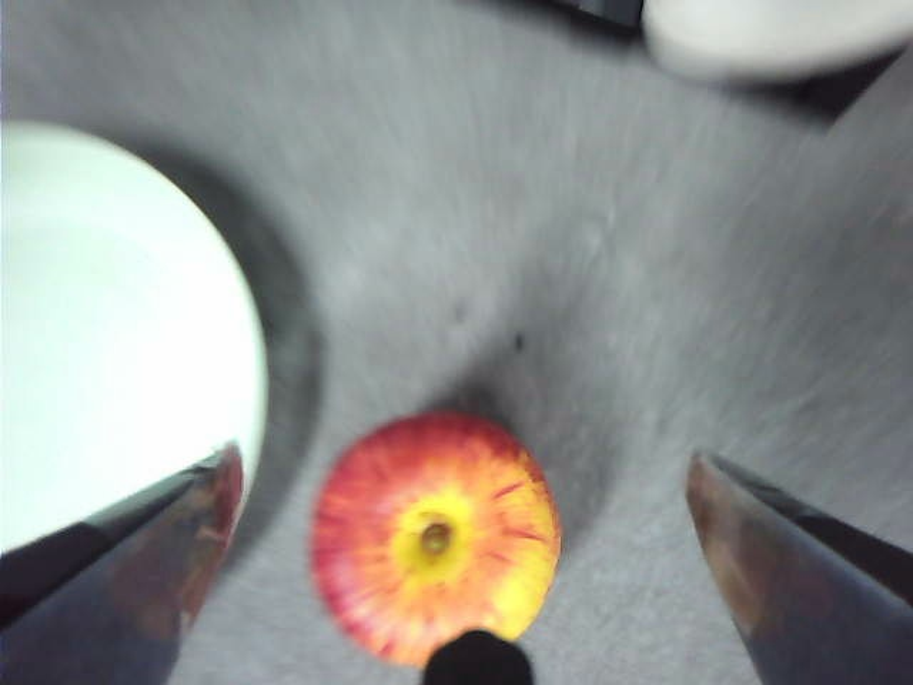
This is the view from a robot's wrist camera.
For the fingertips to be even with the apple at (435, 535), the arm must advance 2.6 cm.
Centering the tool tip on the apple at (435, 535) calls for a sideways translation of 0.8 cm left.
To bring the jaws onto the apple at (435, 535) vertically in the wrist view, the gripper should travel 3.8 cm down.
